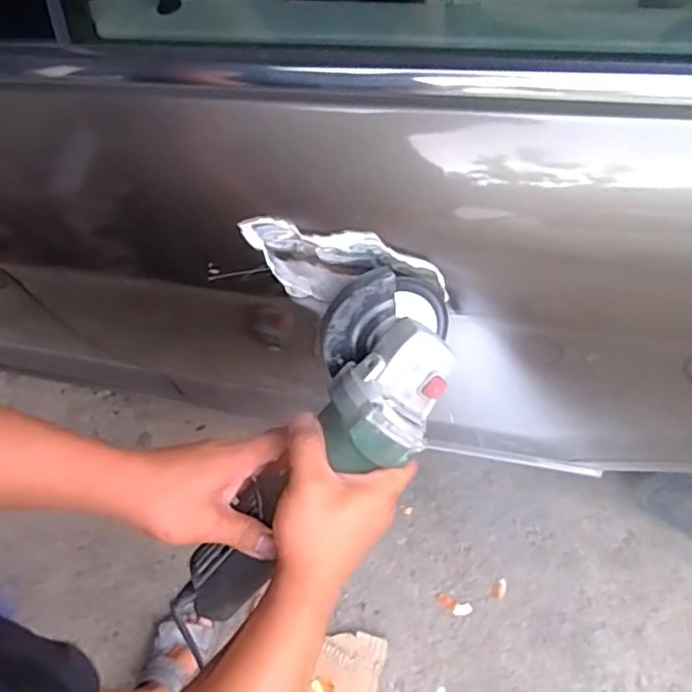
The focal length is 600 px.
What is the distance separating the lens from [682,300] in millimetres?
509

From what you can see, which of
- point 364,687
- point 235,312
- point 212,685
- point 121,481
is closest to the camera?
point 212,685

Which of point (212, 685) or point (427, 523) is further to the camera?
point (427, 523)

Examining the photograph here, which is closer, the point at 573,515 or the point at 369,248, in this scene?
the point at 369,248

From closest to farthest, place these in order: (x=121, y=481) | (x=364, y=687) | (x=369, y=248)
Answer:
(x=121, y=481), (x=369, y=248), (x=364, y=687)

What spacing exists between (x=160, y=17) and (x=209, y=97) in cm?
8.0

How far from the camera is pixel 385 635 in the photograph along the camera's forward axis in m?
1.143

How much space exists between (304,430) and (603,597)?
1025 mm

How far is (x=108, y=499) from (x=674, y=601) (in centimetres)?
118.7

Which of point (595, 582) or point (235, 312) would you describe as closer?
point (235, 312)

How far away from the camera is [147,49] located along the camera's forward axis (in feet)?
1.438

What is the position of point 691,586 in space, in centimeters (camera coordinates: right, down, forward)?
(67.6, 47.1, 117.9)

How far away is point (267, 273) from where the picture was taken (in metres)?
0.493

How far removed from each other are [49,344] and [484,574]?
918mm

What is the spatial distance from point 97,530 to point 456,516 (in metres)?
0.754

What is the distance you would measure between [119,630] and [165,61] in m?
1.123

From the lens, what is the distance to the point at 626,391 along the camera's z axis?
0.597m

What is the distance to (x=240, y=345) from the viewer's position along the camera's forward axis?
848mm

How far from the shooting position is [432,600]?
3.860 feet

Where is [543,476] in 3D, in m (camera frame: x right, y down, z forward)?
(0.420, 0.278, 1.281)

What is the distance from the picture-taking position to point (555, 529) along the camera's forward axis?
1238 mm

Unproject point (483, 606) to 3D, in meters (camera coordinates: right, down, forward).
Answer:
(0.267, 0.508, 1.172)

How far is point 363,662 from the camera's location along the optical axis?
1.120m
